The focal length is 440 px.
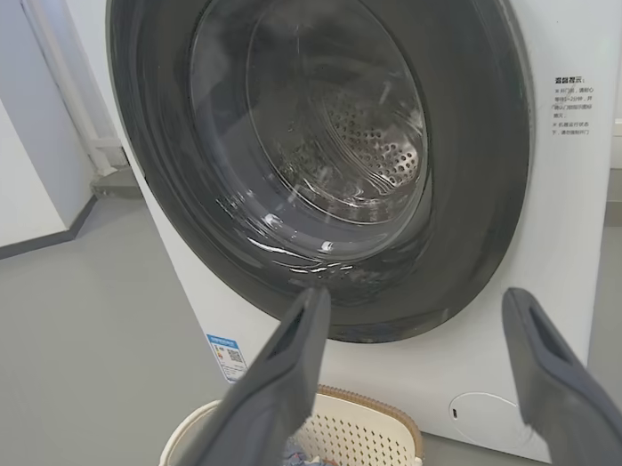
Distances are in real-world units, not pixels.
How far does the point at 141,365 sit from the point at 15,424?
20.9 centimetres

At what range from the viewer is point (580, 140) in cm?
30.5

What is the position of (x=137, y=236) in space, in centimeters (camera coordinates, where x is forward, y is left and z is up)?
(154.2, 54.8, -1.1)

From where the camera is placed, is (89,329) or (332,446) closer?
(332,446)

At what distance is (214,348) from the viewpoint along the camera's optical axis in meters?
0.746

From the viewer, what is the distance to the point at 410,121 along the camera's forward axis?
405 mm

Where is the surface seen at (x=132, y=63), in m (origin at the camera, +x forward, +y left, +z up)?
(0.499, 0.185, 0.178)

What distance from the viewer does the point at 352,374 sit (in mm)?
593

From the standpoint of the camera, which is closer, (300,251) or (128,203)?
(300,251)

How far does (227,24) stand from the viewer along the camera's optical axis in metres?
0.456

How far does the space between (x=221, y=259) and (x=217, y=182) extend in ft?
0.307

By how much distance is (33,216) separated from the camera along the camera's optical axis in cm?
158.5

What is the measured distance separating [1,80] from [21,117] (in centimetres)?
11.9

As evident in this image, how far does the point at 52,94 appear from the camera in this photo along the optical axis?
1.780 meters

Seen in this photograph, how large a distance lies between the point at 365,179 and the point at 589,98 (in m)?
0.241

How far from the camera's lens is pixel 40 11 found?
1703 mm

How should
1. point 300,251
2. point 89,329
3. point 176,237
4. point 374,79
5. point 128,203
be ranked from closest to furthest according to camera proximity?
point 374,79 → point 300,251 → point 176,237 → point 89,329 → point 128,203

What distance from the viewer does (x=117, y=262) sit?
4.562 ft

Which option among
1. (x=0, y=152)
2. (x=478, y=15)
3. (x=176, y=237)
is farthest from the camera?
(x=0, y=152)

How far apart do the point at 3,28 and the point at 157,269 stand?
95.9cm

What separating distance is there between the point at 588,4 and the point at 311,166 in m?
0.320

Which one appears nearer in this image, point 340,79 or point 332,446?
point 340,79

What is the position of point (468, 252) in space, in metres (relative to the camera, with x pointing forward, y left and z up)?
(0.354, -0.133, -0.017)
